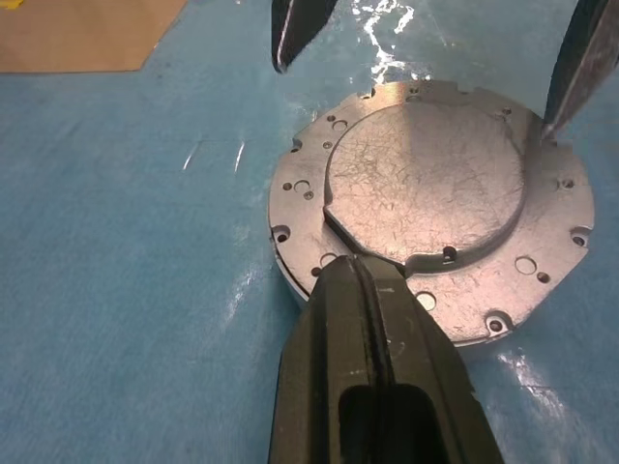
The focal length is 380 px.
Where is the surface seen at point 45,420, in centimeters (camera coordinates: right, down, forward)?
(-8.2, 5.7, 11.5)

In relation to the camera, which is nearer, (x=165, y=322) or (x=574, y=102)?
(x=574, y=102)

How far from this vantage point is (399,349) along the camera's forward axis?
0.06 meters

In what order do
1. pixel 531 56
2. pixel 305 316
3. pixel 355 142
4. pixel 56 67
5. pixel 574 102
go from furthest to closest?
pixel 56 67, pixel 531 56, pixel 355 142, pixel 574 102, pixel 305 316

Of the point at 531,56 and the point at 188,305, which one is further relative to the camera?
the point at 531,56

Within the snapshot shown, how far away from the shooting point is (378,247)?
0.10m

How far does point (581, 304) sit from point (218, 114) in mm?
181

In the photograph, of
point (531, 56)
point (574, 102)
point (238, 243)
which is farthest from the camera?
point (531, 56)

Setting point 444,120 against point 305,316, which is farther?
point 444,120

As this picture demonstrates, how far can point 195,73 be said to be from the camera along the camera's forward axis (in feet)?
0.74

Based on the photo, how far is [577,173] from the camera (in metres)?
0.11

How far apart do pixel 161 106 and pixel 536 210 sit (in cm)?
19.0

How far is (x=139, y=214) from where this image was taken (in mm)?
162

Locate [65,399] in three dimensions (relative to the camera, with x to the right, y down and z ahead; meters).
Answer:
(-0.078, 0.052, 0.118)

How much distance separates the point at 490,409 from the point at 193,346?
93 mm

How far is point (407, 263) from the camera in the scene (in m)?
0.10

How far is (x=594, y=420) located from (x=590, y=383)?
0.01 m

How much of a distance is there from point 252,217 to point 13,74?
0.21 metres

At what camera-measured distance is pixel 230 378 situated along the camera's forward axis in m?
0.12

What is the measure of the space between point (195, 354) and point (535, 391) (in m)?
0.10

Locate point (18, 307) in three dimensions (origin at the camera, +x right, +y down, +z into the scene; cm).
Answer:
(-10.9, 2.7, 13.9)

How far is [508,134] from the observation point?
0.381ft

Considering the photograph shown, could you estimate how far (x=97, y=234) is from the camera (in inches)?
6.19
